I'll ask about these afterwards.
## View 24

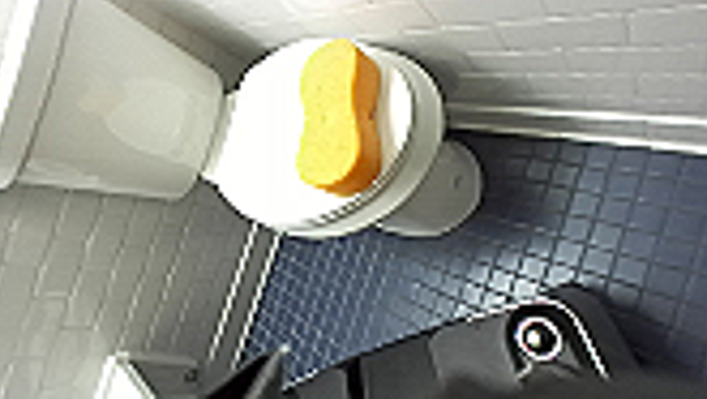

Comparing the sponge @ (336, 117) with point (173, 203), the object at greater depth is point (173, 203).
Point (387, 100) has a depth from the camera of 0.571 meters.
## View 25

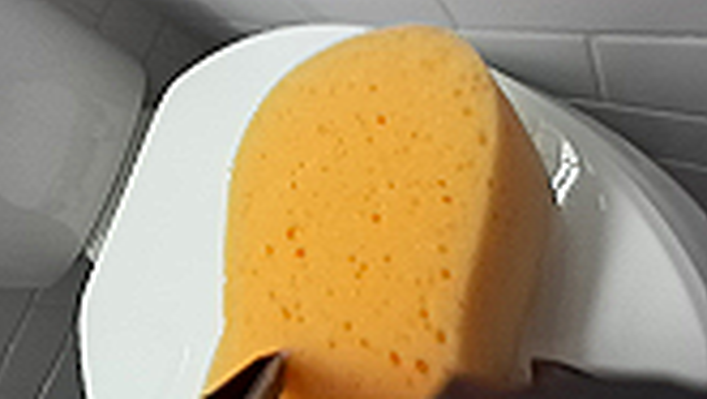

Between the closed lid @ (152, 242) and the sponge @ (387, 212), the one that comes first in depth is the sponge.
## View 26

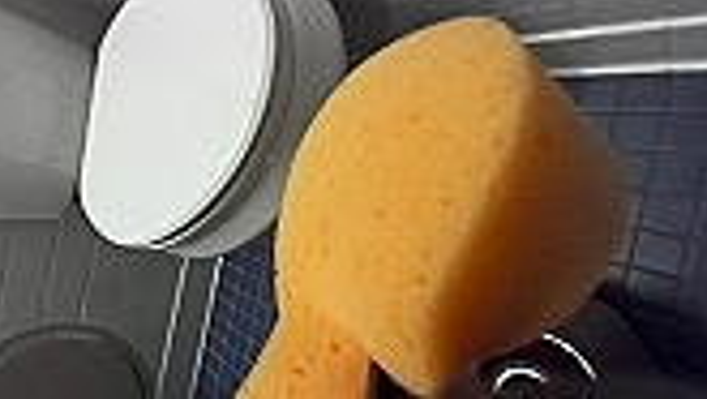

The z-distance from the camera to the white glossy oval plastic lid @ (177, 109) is 0.401 meters.
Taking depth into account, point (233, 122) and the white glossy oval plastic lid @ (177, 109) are 0.111 meters apart.
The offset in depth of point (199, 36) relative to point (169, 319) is -0.675 meters.
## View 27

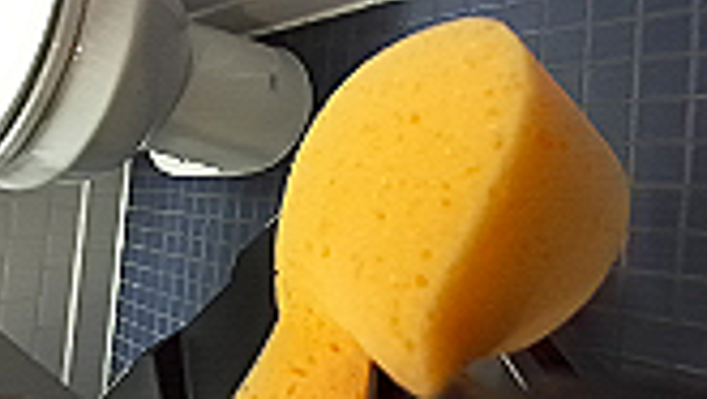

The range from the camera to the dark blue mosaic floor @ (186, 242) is 0.904 meters.
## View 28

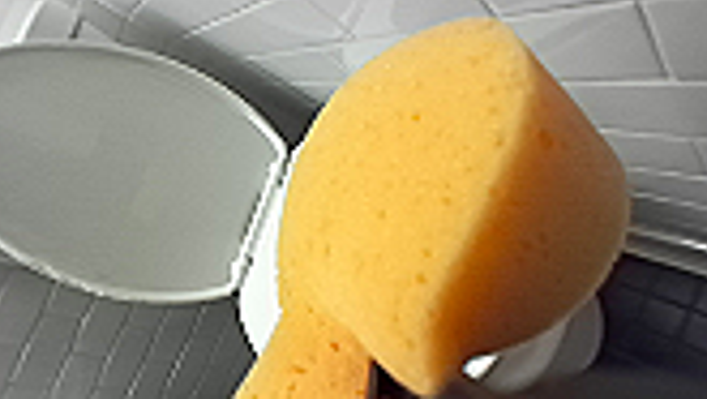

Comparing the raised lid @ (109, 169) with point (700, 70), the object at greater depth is the raised lid @ (109, 169).
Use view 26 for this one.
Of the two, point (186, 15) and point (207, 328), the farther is point (207, 328).
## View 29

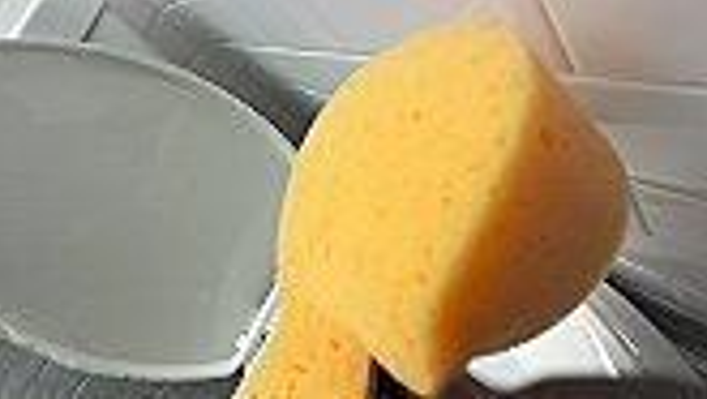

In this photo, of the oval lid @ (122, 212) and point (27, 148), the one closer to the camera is point (27, 148).
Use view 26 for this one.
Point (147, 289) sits 0.998 meters from the camera.
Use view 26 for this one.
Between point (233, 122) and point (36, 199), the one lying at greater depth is point (36, 199).
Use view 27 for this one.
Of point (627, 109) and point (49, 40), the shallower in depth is point (49, 40).
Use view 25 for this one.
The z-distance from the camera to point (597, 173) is 0.141 meters.
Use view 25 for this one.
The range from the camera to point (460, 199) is 0.103 meters.
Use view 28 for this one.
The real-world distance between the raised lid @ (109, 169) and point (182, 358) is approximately 0.588 meters.
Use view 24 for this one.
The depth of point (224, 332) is 1.290 meters.
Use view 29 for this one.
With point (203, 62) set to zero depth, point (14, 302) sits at -0.234 meters.
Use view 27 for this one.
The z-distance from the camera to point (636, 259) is 0.457 meters.
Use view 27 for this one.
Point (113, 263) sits 1.056 meters from the camera.
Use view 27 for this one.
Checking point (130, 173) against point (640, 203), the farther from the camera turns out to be point (130, 173).
